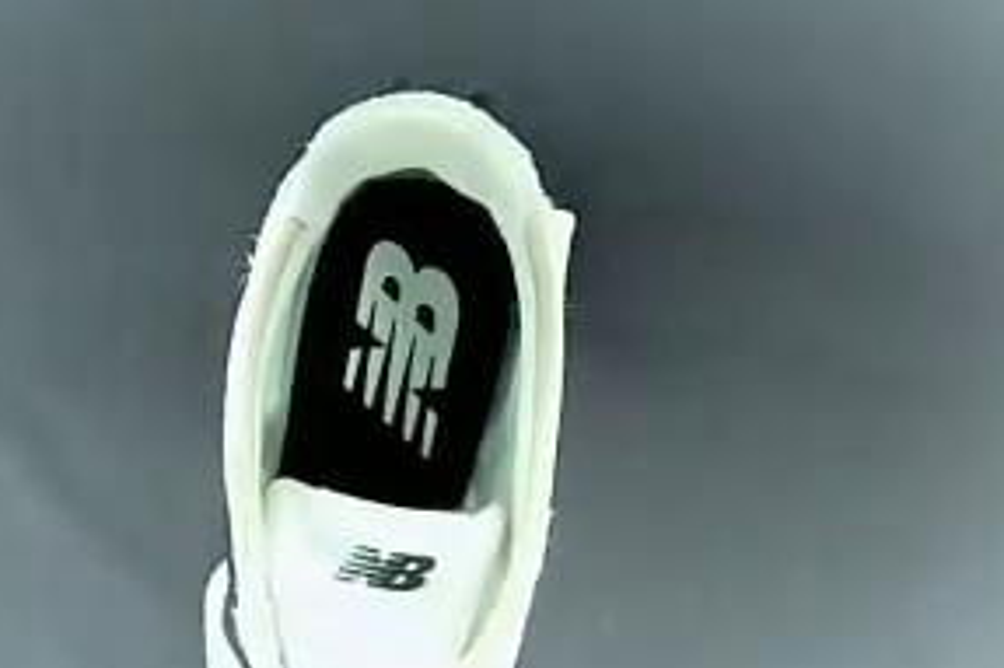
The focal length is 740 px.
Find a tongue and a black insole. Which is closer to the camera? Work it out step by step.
Tongue: pixel (379, 585), depth ≈ 17.0 cm
Black insole: pixel (411, 292), depth ≈ 20.6 cm
Comparison: 17.0 < 20.6
Closer to the camera: tongue
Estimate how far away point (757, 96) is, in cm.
22.7
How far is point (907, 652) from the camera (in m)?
0.27
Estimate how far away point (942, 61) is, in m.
0.22
